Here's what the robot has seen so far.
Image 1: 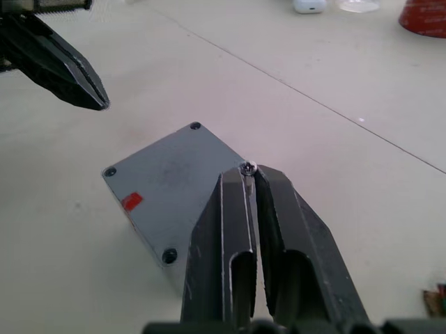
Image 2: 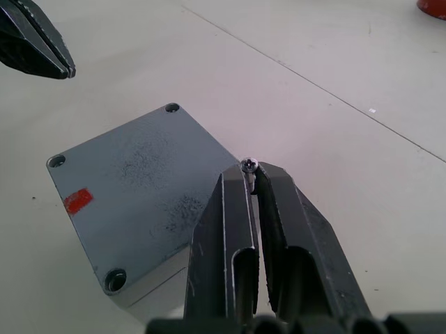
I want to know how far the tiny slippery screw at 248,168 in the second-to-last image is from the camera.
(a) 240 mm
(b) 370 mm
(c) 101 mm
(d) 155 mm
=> c
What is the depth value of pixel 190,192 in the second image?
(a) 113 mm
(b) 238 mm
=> a
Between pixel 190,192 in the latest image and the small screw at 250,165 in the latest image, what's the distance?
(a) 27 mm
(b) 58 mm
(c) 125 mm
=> a
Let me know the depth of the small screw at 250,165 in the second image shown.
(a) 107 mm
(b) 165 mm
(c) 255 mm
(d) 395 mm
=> a
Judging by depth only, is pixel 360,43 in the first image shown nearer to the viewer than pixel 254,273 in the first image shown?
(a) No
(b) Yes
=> a
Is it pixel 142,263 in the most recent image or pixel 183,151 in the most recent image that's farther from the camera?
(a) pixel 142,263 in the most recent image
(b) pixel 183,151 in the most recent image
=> b
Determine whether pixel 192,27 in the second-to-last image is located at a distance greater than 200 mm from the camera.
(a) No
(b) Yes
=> b
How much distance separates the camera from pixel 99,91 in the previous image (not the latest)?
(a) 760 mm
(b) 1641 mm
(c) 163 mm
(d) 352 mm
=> c
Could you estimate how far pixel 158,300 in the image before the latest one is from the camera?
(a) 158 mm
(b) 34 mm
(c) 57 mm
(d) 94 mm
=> a
